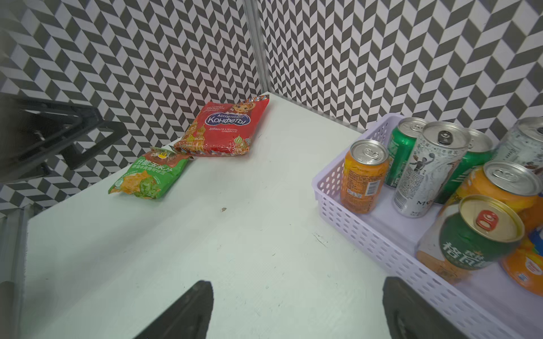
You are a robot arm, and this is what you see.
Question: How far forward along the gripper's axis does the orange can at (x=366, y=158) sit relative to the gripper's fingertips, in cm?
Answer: Close to 20.0 cm.

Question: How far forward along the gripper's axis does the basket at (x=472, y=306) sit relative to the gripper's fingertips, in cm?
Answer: Close to 5.5 cm.

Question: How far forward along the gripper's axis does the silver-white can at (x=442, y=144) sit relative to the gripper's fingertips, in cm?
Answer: Close to 17.2 cm.

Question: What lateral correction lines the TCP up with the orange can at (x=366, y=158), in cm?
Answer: Estimate: 11.6 cm right.

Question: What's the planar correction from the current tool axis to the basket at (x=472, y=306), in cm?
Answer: It's 18.6 cm right and 10.5 cm down.

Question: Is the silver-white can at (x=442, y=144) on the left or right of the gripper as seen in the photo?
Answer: Right, judging by the image.

